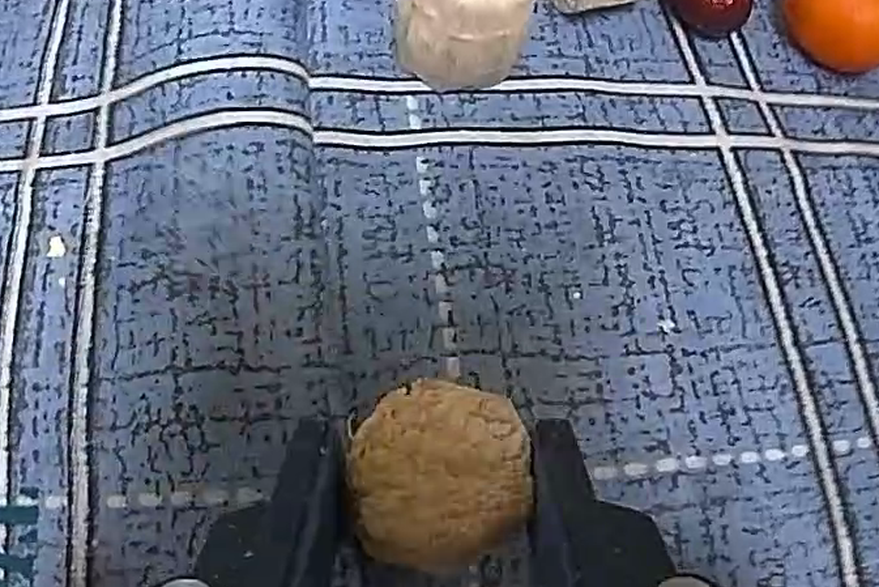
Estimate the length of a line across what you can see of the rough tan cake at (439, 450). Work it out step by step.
True size: about 2.9 cm
Edges: (439, 378), (439, 574)
Size in pixels = 574 - 378 = 196 px
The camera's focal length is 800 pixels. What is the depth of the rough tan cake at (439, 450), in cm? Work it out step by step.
Depth = focal length * true size / size in pixels = 800 * 2.9 / 196 = 11.8 cm
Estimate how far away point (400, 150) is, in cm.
16.2
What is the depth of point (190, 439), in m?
0.126
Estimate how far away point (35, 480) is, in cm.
12.0
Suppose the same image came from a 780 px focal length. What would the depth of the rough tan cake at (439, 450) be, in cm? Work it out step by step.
Depth = focal length * true size / size in pixels = 780 * 2.9 / 196 = 11.5 cm
